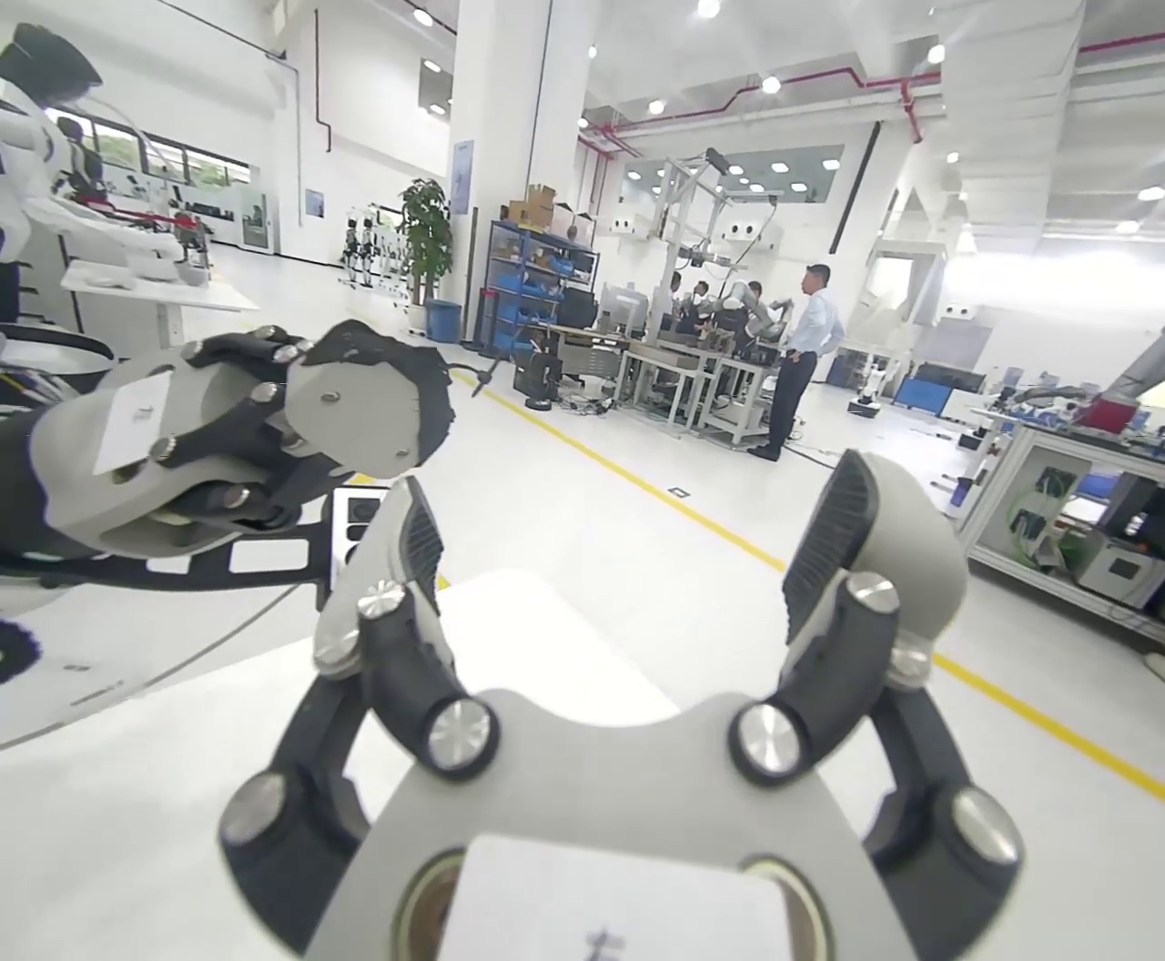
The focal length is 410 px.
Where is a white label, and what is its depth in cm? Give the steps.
Location: (528, 899)
Edges: (455, 898), (783, 898)
Size in pixels = 783 - 455 = 328 px
Real size ≈ 3.4 cm
Depth = focal length × real size / size in pixels = 410 × 3.4 / 328 = 4.2 cm
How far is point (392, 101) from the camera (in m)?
6.008
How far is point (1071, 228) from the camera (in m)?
4.899
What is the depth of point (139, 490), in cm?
12.4
